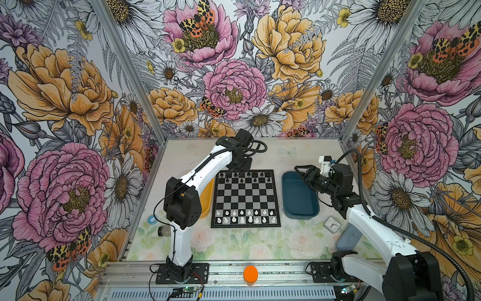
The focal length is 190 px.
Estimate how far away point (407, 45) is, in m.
0.793
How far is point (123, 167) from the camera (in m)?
0.883
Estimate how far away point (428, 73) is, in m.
0.703
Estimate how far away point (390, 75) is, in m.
0.883
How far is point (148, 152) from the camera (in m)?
1.106
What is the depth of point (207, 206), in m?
0.875
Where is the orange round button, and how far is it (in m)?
(250, 273), 0.670 m
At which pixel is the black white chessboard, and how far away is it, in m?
(244, 198), 0.947 m
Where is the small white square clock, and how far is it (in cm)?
(332, 224), 86.3 cm
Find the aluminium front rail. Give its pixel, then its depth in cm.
(119, 274), 76.9 cm
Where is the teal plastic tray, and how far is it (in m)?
(300, 201), 0.932 m
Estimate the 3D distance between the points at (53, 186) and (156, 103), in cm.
64.5
